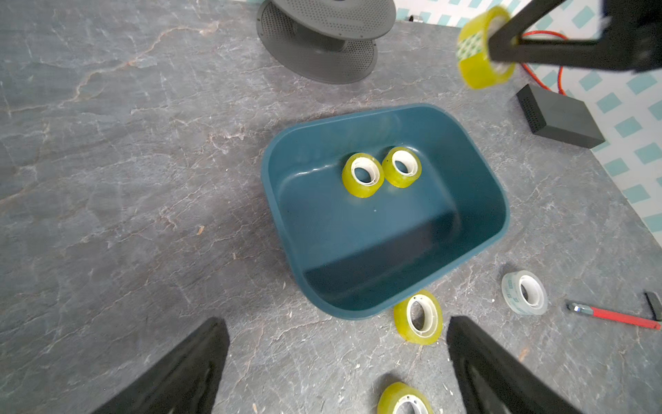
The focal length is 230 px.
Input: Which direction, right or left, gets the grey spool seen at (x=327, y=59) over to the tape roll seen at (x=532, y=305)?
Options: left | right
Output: right
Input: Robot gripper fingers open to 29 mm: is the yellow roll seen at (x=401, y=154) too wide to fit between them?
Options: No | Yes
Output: Yes
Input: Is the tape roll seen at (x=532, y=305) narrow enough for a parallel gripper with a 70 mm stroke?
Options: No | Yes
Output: Yes
